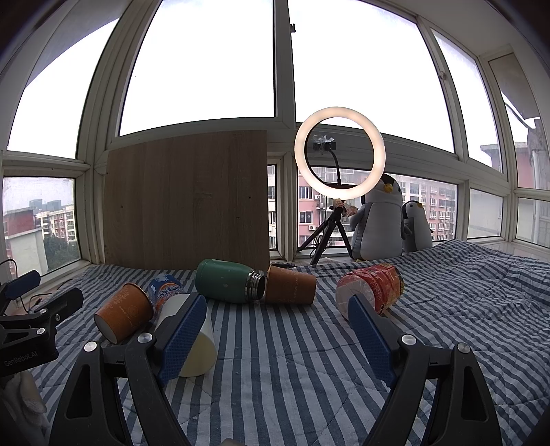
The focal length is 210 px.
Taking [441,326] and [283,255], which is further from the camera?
[283,255]

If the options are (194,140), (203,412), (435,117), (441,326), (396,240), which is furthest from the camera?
(435,117)

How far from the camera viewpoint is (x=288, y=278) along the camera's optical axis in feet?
1.182

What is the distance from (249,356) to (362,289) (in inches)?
7.20

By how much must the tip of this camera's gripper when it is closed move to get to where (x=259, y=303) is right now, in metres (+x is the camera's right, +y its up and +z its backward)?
(-0.032, -0.085, -0.250)

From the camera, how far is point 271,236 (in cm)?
72.6

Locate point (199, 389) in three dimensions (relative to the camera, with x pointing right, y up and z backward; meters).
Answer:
(-0.082, -0.163, -0.174)

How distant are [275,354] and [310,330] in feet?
0.248

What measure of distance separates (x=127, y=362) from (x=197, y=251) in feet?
1.789

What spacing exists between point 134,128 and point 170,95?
0.181 meters

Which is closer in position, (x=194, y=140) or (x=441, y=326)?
(x=441, y=326)

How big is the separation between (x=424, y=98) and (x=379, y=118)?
1.223ft

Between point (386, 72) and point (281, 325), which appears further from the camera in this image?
point (386, 72)

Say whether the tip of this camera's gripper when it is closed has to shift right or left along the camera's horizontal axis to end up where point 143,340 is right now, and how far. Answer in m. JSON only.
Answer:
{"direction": "left", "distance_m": 0.055}

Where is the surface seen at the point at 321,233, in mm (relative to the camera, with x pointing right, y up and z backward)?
(141, 15, -645)

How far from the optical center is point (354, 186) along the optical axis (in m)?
0.532

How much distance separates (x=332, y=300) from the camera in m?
0.384

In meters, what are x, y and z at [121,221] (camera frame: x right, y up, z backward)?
(-0.493, 0.052, -0.543)

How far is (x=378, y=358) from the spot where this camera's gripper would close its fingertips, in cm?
7.4

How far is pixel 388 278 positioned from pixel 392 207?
0.402m

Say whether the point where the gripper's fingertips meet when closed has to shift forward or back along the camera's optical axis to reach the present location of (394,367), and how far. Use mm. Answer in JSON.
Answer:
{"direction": "back", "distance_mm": 71}

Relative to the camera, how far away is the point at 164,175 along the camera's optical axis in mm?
550

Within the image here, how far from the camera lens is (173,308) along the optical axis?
0.743ft

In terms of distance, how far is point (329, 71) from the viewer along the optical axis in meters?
0.611

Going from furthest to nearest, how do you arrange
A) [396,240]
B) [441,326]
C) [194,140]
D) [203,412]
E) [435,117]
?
[435,117] → [396,240] → [194,140] → [441,326] → [203,412]

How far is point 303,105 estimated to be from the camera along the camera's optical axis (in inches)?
24.76

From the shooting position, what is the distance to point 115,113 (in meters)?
0.522
